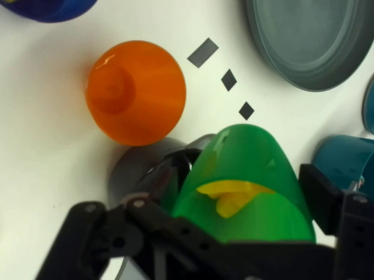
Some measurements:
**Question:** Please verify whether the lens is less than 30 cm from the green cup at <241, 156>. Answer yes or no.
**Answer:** Yes

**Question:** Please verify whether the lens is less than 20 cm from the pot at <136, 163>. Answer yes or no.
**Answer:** No

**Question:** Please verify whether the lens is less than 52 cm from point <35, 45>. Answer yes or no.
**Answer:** Yes

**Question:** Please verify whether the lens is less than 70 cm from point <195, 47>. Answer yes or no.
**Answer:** Yes

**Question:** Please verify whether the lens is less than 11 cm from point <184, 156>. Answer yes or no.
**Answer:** No

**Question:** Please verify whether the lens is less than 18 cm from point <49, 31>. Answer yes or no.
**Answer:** No

